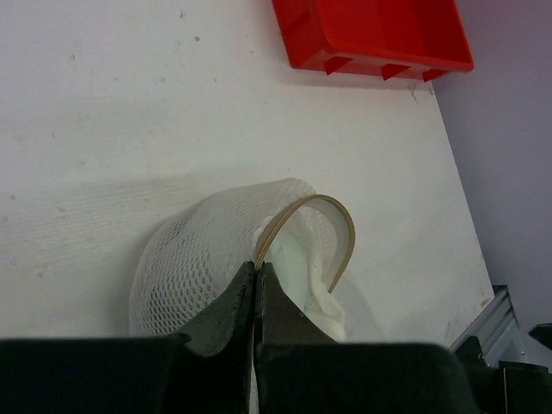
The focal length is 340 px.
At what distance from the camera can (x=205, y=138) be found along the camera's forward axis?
340 mm

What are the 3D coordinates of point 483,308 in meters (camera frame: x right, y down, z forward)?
(0.394, 0.192, 0.649)

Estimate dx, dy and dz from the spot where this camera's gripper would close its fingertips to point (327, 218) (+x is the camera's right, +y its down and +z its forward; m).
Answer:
(0.041, -0.018, 0.096)

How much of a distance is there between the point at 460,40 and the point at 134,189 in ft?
2.17

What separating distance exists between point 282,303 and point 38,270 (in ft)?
0.73

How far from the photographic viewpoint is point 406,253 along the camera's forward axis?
52.0 centimetres

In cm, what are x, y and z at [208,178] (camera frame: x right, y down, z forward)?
(-7.2, -3.0, 33.3)

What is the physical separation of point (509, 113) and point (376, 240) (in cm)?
41.9

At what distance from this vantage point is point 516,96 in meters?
0.63

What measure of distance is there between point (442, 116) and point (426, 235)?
31.5cm

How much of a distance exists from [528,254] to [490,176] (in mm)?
173

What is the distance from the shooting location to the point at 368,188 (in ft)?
1.61

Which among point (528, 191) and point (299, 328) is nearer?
point (299, 328)

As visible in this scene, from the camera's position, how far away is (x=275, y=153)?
0.39 m

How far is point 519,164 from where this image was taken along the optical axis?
652mm

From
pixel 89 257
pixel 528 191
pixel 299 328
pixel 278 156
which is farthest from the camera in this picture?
pixel 528 191

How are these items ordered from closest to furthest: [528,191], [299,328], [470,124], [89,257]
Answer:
1. [299,328]
2. [89,257]
3. [528,191]
4. [470,124]

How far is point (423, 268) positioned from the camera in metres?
0.54

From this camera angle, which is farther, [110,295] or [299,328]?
[110,295]

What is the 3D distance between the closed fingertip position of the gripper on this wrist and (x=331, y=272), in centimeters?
13.6

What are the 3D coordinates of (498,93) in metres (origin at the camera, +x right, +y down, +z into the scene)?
(0.426, -0.228, 0.651)

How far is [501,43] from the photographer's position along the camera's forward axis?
63.3 centimetres

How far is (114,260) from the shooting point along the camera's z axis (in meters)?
0.27

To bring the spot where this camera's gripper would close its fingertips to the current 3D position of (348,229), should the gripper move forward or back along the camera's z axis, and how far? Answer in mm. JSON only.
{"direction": "forward", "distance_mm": 97}

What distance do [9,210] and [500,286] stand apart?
0.84 m

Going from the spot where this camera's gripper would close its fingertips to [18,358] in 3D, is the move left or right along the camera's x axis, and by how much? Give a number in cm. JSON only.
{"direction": "left", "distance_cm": 1.7}

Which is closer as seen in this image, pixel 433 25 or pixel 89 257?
pixel 89 257
